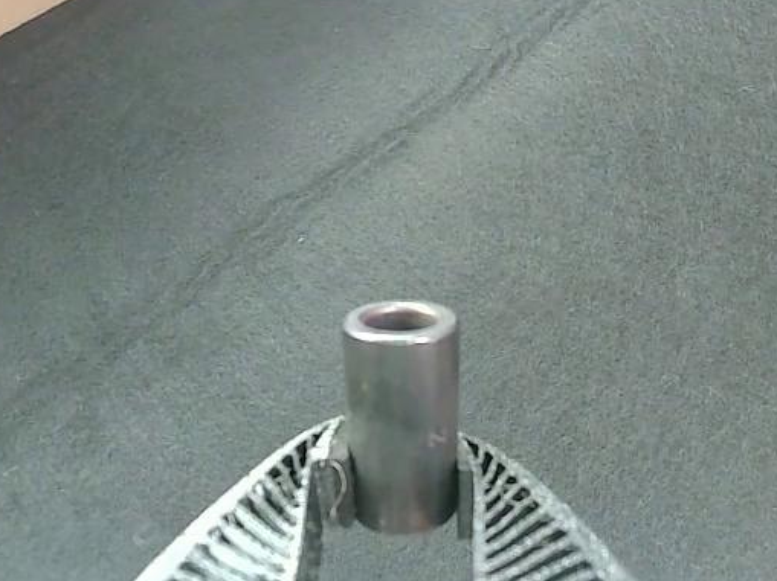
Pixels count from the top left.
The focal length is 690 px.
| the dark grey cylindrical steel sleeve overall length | 1.6 inches |
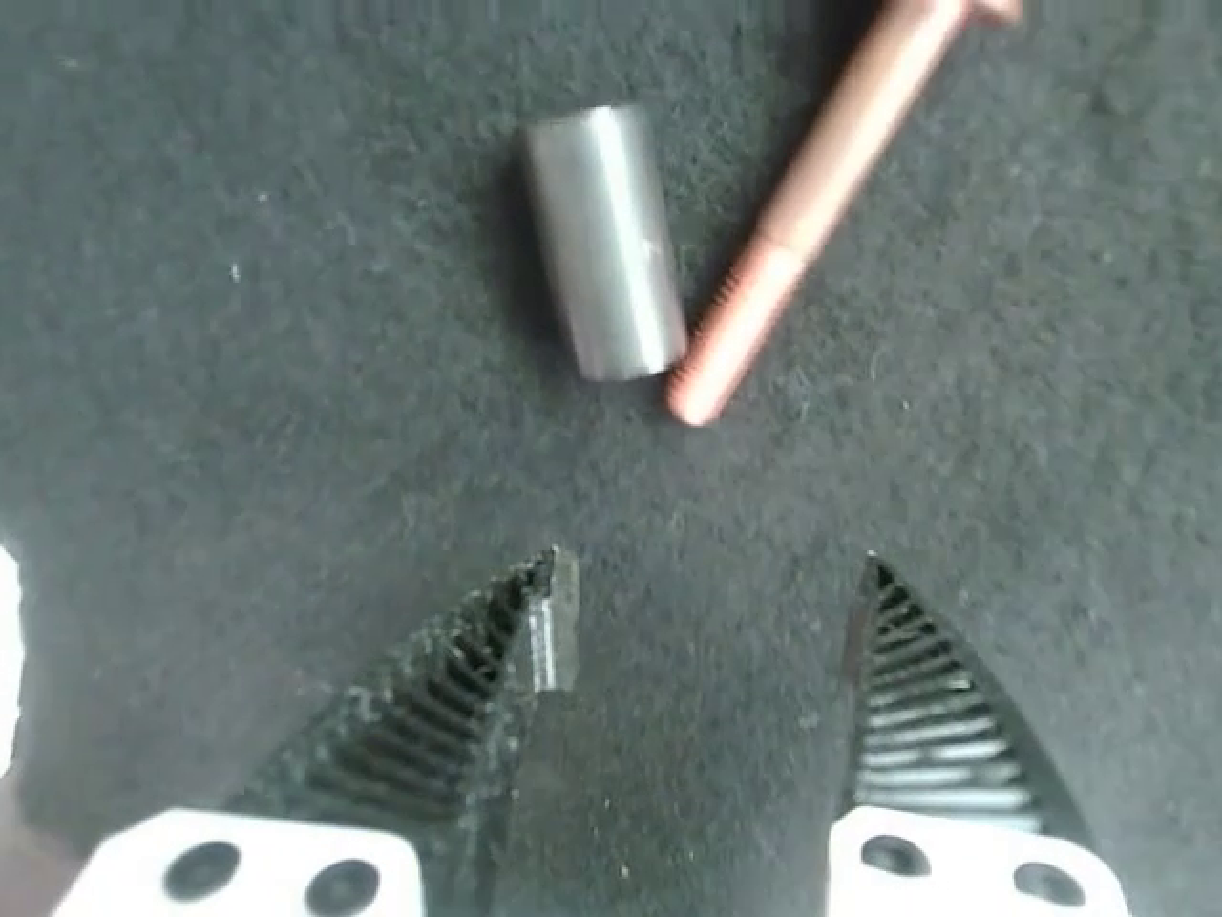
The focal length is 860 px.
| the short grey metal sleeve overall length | 1.5 inches |
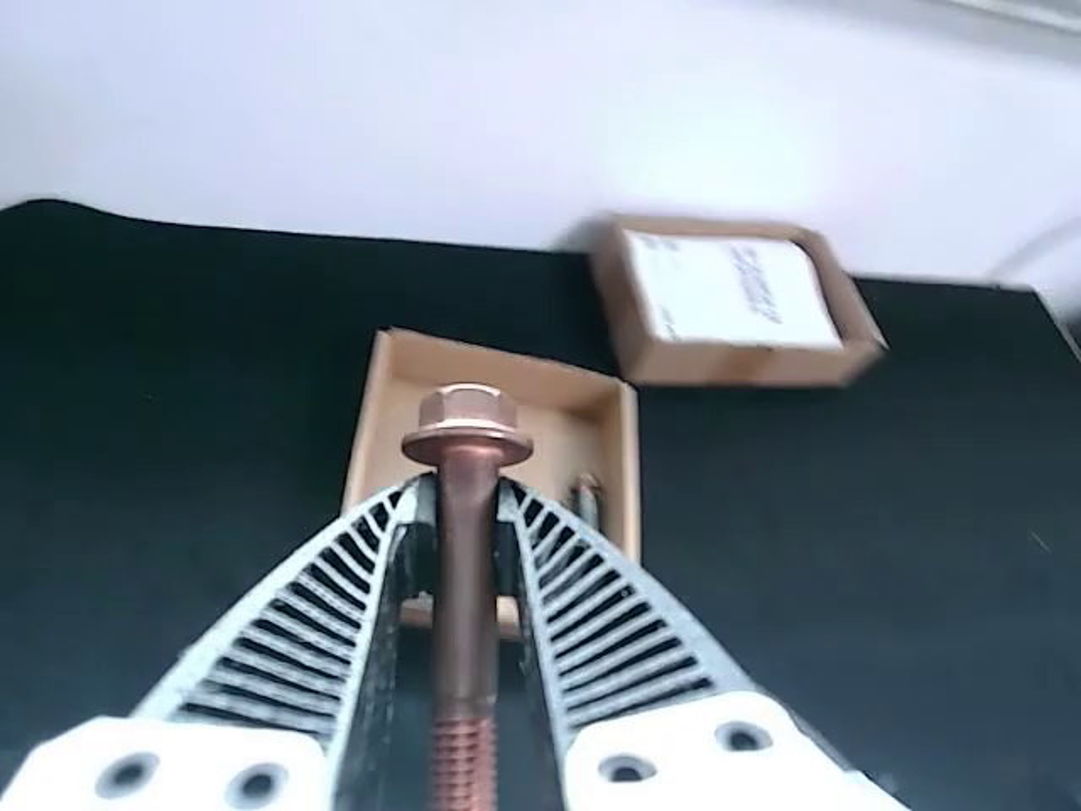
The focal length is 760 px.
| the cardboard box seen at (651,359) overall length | 8.7 inches |
